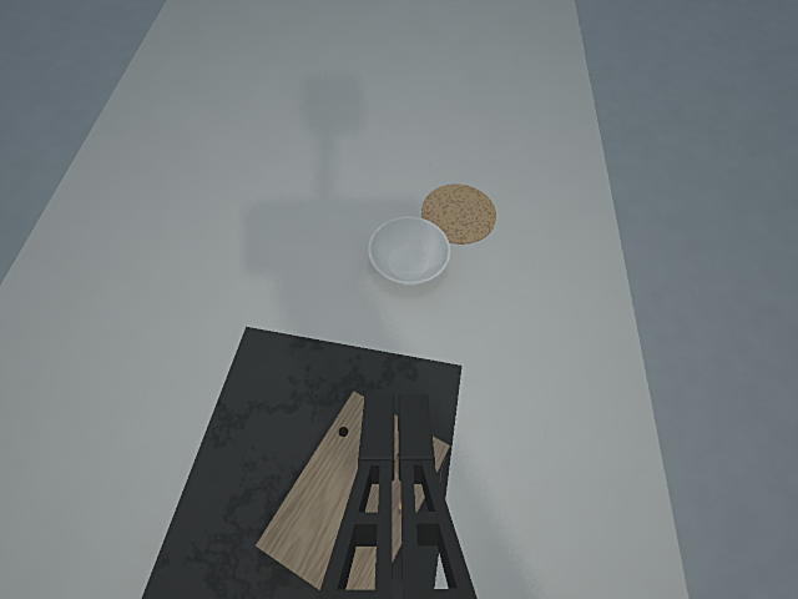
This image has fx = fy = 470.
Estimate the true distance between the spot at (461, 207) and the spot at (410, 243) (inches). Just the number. 4
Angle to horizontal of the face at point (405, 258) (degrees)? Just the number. 0
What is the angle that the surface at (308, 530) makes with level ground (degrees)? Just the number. 0
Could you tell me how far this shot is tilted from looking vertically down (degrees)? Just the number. 29
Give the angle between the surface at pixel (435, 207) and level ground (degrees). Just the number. 0
